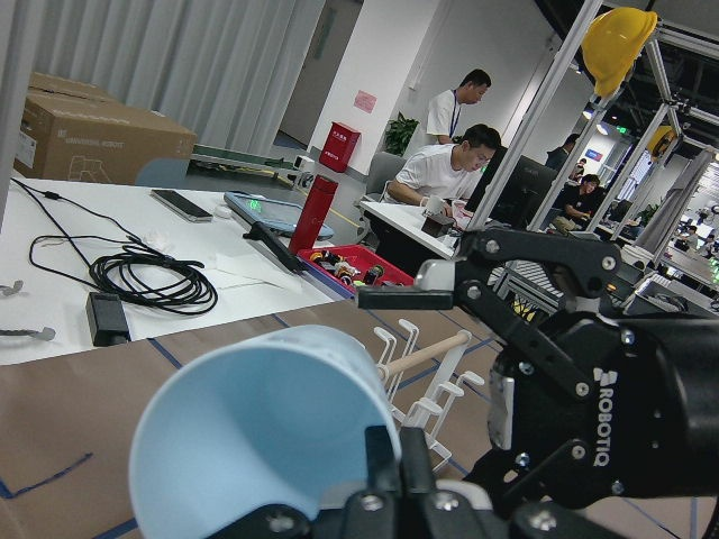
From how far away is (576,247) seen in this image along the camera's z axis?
0.20 meters

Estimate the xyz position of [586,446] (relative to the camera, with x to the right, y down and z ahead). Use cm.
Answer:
(8.9, 6.9, 20.6)

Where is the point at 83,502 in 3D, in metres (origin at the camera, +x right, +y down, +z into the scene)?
(-0.246, 0.204, 0.459)

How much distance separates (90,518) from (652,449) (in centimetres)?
45.2

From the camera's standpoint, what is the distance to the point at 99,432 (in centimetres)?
53.3

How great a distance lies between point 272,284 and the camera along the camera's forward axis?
46.85 inches

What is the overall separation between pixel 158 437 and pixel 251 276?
1.03 m

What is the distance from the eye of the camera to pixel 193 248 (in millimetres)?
1186

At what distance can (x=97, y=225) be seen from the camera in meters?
1.10

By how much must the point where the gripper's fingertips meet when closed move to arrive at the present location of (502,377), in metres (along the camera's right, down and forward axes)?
(0.043, -0.015, 0.047)

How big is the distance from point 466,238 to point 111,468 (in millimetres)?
458

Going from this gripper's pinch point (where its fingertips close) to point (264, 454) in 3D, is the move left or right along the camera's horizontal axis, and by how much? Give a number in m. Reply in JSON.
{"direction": "left", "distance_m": 0.051}

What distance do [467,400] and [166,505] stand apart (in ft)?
2.64

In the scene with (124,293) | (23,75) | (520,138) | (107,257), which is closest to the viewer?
(23,75)

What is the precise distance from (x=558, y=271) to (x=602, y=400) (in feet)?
0.18

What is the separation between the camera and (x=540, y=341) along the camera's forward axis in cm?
20.0

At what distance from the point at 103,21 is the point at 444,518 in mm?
3929

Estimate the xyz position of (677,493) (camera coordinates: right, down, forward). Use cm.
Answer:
(11.9, 8.4, 19.6)

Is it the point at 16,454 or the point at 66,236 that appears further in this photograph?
the point at 66,236

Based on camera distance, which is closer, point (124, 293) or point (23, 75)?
point (23, 75)

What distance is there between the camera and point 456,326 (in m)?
1.21

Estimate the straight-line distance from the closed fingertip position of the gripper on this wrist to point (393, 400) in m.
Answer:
0.67

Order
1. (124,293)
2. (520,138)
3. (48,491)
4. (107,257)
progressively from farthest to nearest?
(520,138), (107,257), (124,293), (48,491)

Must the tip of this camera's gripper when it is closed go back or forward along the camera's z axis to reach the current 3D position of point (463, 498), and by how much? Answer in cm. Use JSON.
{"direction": "back", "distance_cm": 4.5}

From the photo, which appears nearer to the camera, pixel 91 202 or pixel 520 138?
pixel 91 202

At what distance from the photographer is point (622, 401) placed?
0.667 ft

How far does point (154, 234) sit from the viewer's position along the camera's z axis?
3.787ft
